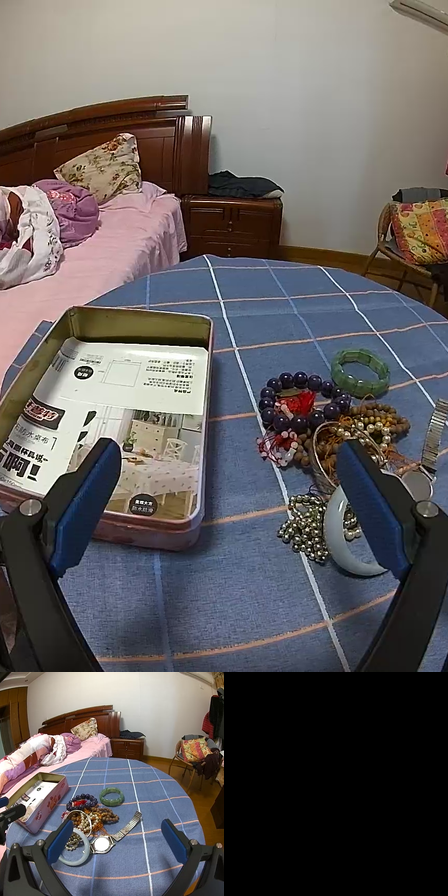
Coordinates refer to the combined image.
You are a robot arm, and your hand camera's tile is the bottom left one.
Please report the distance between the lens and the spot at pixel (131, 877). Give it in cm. Roughly 11.9 cm
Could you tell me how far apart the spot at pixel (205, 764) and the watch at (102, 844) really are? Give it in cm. Roughly 124.2 cm
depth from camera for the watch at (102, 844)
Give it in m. Roughly 0.174 m
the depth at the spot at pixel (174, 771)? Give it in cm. Roughly 160.3 cm
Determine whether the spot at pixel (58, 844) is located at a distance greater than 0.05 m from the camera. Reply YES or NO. YES
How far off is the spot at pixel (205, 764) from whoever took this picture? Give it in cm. Roughly 79.9 cm
